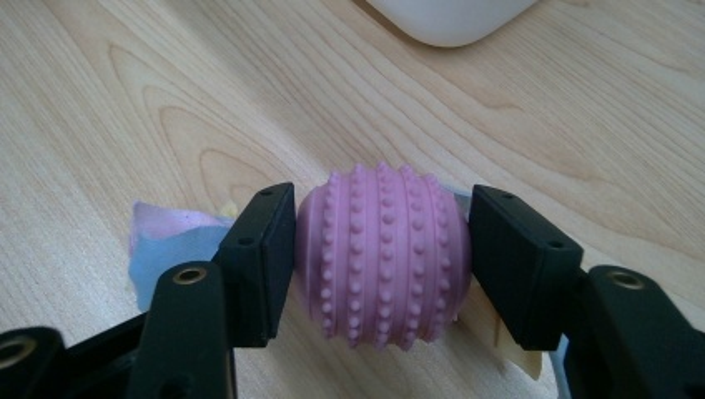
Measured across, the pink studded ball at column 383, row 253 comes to 0.045 m.
